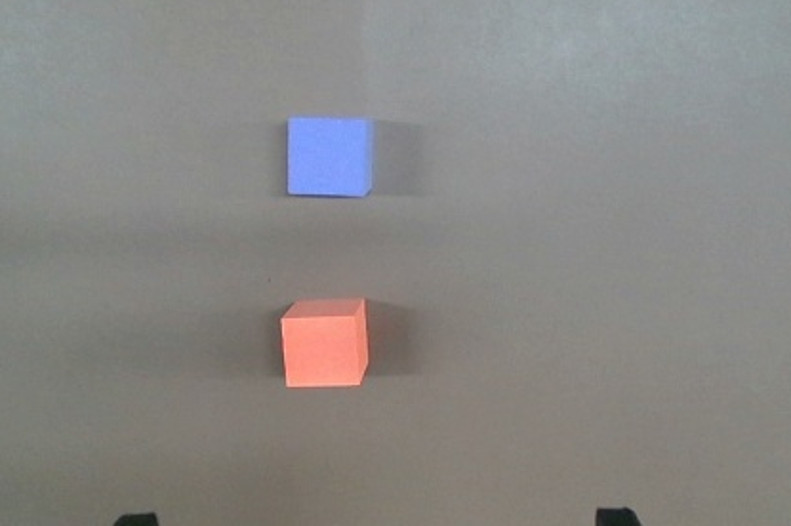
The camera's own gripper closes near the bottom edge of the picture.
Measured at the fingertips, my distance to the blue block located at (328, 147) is 44.2 cm.
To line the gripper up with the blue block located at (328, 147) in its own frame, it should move 6.3 cm left and 9.5 cm up.
